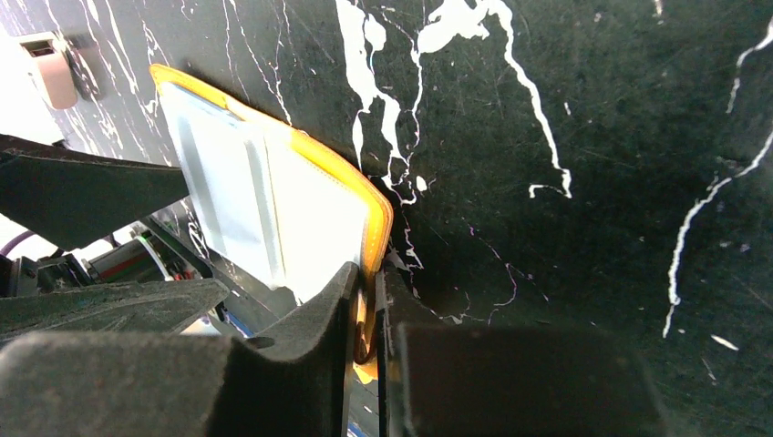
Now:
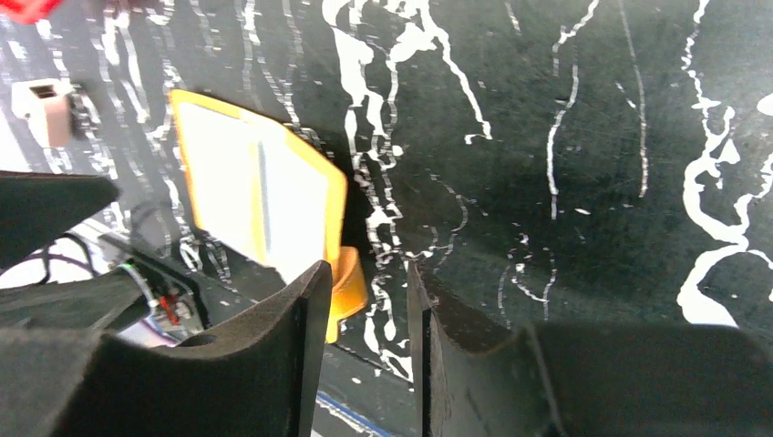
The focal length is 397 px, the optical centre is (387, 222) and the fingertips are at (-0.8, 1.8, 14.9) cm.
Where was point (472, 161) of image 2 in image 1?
[535, 224]
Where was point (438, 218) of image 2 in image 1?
[475, 284]
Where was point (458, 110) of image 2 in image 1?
[519, 144]
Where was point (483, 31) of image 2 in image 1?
[585, 12]
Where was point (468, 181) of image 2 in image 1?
[524, 249]
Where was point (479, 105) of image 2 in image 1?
[555, 141]
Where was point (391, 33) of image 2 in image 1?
[420, 5]
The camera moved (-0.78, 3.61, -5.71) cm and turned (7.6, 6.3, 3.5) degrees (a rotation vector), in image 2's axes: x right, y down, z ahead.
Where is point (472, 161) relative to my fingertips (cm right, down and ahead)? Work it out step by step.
Match in image 1: (535, 224)
Lens distortion: small
Corrected for the turn = (535, 224) rotated by (-7.6, -6.3, -3.5) degrees = (489, 269)
Disparity in y = 269 - 161 = 108 px
Pixels from centre = 269 - 222 = 47 px
Depth = (focal length · move down - pixels from centre · move ahead) / disparity = (397 · 3.61 - 47 · (-5.71)) / 108 = (1433.17 - (-268.37)) / 108 = 1701.54 / 108 = 15.8 cm
Right of the camera = (x - centre x) · depth / focal length = (472 - 387) · 15.8 / 397 = 3.4 cm
Down from the camera = (y - centre y) · depth / focal length = (161 - 222) · 15.8 / 397 = -2.4 cm
Offset = (right, down, depth) - fingertips = (3.4, -2.4, 15.8) - (-0.8, 1.8, 14.9) = (4.2, -4.2, 0.9) cm
Between the fingers? no
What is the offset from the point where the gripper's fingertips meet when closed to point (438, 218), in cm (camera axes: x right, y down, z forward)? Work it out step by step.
Match in image 1: (475, 284)
Lens distortion: small
Corrected for the turn = (475, 284) rotated by (-7.6, -6.3, -3.5) degrees = (437, 333)
Disparity in y = 333 - 218 = 115 px
Pixels from centre = 333 - 222 = 111 px
Depth = (focal length · move down - pixels from centre · move ahead) / disparity = (397 · 3.61 - 111 · (-5.71)) / 115 = (1433.17 - (-633.81)) / 115 = 2066.98 / 115 = 18.0 cm
Right of the camera = (x - centre x) · depth / focal length = (438 - 387) · 18.0 / 397 = 2.3 cm
Down from the camera = (y - centre y) · depth / focal length = (218 - 222) · 18.0 / 397 = -0.2 cm
Offset = (right, down, depth) - fingertips = (2.3, -0.2, 18.0) - (-0.8, 1.8, 14.9) = (3.1, -2.0, 3.1) cm
Between the fingers? no
